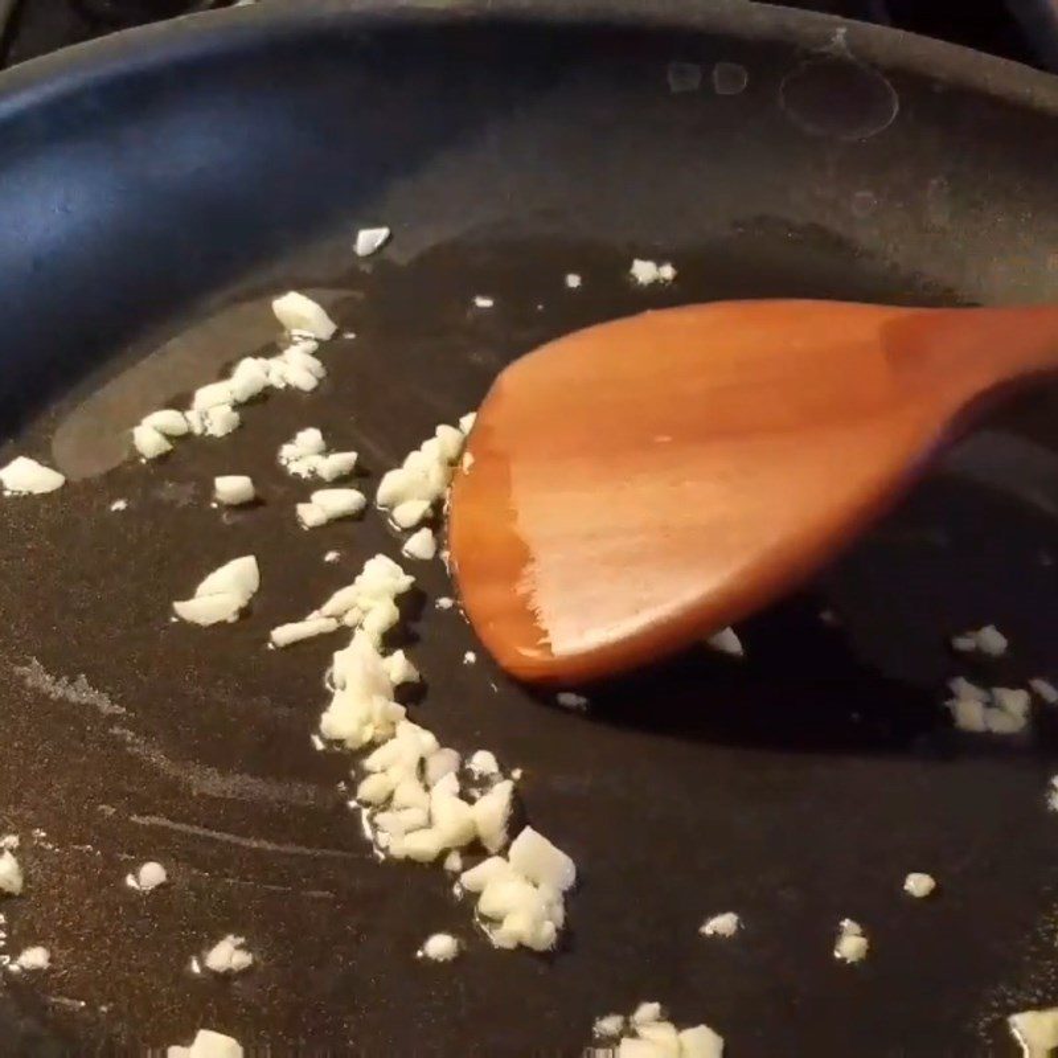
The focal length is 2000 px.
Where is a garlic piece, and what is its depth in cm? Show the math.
Pixel: (303, 316)
Opposite edges: (273, 300), (333, 332)
Apparent size = √((333 - 273)² + (332 - 300)²) = 68 px
True size ≈ 1.3 cm
Distance from the camera = focal length · true size / apparent size = 2000 · 1.3 / 68 = 38.2 cm
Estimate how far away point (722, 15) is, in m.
0.399
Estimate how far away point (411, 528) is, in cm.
34.9
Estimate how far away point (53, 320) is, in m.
0.374
